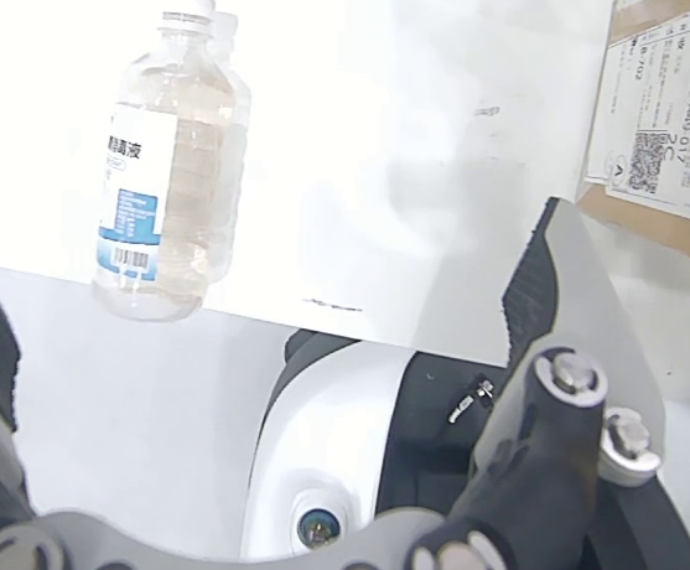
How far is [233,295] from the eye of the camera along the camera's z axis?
0.380 meters

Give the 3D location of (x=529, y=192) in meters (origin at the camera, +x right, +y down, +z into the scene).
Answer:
(0.106, -0.054, 0.359)

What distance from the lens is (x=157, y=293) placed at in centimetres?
31.6

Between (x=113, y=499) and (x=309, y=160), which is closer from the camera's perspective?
(x=309, y=160)

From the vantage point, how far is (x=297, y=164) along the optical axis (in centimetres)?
35.5

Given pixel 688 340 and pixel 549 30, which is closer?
pixel 549 30

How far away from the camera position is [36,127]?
1.145 ft

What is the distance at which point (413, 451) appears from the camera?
80.4cm

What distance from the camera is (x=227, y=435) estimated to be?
3.440 ft

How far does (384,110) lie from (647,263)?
0.563 ft

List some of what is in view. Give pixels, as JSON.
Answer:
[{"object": "clear bottle", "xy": [167, 186]}]

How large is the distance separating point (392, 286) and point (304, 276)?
54 millimetres

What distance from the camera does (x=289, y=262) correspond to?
373 millimetres

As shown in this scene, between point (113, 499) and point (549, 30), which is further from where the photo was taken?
point (113, 499)

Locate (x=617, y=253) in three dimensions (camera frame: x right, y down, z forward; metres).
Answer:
(0.154, -0.019, 0.365)

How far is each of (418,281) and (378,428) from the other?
0.376 metres

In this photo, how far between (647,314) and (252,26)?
284mm

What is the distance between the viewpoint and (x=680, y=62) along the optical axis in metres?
0.251
